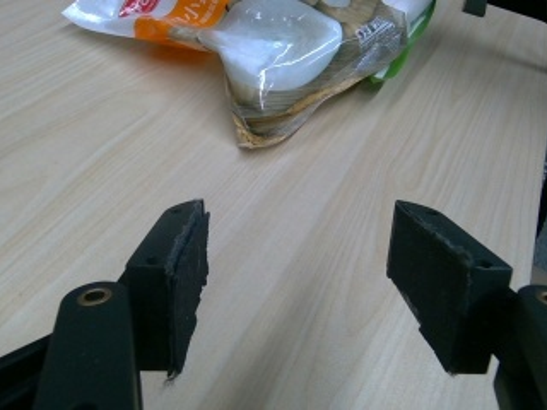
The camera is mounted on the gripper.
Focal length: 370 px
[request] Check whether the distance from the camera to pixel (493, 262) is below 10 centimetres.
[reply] Yes.
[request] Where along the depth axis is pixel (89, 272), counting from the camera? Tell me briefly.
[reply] Around 16.2 centimetres.
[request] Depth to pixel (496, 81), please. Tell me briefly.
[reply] 29.5 centimetres.
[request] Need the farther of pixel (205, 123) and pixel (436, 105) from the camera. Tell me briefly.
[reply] pixel (436, 105)
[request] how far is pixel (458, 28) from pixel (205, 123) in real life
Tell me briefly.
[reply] Straight line: 26.8 centimetres.
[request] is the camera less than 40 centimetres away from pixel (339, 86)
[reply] Yes.
